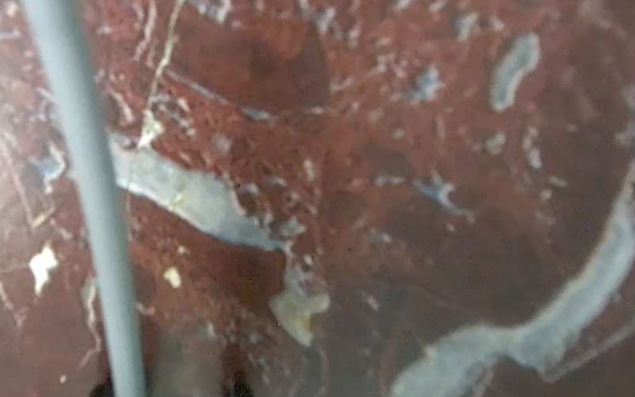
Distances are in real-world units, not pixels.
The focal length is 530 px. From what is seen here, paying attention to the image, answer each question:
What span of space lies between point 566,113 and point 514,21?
0.015m

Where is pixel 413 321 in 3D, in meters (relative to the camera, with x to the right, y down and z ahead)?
(0.014, 0.018, 0.100)

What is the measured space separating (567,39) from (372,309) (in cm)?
4.7

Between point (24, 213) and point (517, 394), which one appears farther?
point (517, 394)

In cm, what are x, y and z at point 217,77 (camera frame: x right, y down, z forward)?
(-1.4, -1.6, 7.4)

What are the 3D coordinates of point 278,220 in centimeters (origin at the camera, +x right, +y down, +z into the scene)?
(-0.7, 0.3, 8.7)

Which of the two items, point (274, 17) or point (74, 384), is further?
point (74, 384)

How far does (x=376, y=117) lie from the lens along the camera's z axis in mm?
82

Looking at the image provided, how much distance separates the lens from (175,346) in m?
0.094

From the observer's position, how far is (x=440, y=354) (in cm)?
10.4

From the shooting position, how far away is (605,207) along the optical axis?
0.096 meters

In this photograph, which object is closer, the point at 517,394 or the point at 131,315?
the point at 131,315

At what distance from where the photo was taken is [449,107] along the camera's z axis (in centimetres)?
8.3

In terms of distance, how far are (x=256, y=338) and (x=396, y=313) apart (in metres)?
0.023

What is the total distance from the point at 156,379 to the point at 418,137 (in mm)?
59

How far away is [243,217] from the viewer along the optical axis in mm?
85

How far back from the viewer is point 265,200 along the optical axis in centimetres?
8.5

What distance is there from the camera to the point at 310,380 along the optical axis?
10.3 centimetres

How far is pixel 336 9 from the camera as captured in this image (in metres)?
0.073
